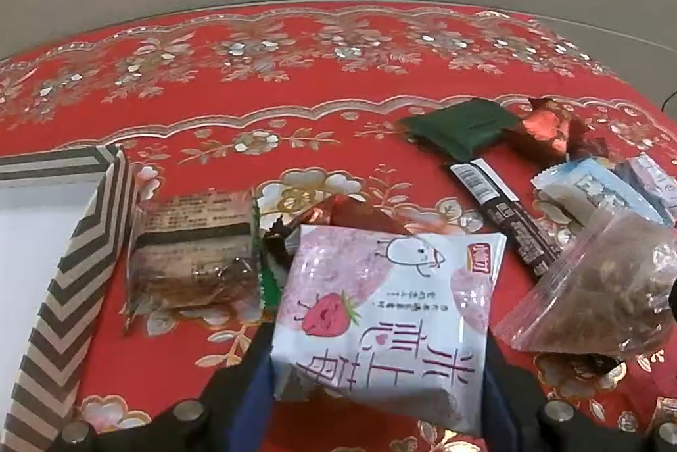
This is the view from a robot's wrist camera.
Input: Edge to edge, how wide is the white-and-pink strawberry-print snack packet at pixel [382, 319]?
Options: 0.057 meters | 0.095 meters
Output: 0.057 meters
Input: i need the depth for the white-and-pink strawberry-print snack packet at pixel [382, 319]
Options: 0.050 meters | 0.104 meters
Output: 0.104 meters
